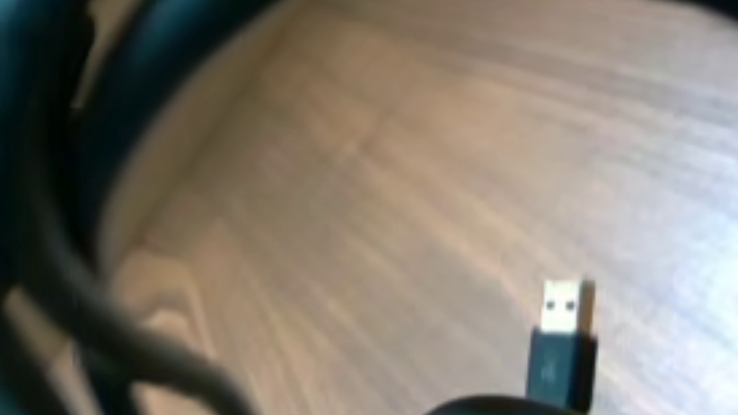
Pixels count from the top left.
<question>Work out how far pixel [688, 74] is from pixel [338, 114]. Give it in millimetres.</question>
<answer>314 mm.</answer>
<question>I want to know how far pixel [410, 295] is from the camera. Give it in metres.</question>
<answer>0.570 m.</answer>
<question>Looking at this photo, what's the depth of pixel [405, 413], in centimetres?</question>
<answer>52.3 cm.</answer>
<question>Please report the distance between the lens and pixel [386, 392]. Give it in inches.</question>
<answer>21.4 in.</answer>
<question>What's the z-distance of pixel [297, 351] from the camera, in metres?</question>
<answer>0.626 m.</answer>
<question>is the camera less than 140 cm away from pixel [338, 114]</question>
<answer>Yes.</answer>
